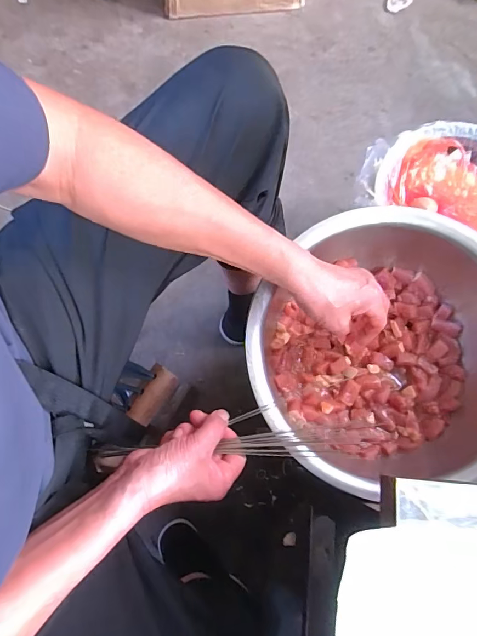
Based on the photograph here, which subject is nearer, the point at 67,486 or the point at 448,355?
the point at 67,486

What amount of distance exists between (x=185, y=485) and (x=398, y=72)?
3.475 feet

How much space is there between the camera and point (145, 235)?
1.117ft

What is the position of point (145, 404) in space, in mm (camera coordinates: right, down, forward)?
(-112, 104, 448)

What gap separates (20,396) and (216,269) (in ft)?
1.888

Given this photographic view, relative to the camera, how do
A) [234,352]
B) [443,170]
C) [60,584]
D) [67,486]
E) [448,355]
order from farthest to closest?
[234,352], [443,170], [448,355], [67,486], [60,584]

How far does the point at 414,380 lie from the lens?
0.496 metres

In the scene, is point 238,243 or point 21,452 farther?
point 238,243

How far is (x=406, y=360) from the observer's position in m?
0.501

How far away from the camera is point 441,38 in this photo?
997mm

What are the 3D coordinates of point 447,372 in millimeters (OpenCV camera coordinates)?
(264, 72, 497)

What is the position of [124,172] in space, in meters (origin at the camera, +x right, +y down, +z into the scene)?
(-0.086, -0.108, 0.297)

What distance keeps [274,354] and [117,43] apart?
3.004 ft

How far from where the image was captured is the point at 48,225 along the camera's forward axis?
1.191 feet

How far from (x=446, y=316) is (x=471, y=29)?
2.937 feet

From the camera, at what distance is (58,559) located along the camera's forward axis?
0.932 feet

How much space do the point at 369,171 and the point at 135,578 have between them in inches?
23.16

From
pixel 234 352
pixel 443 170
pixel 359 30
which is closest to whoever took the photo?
pixel 443 170

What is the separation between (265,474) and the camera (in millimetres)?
699

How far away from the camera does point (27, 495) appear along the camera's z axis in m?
0.267

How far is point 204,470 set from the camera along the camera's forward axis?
34.6cm

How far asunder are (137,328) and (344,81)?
870 mm

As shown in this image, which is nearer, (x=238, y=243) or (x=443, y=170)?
(x=238, y=243)
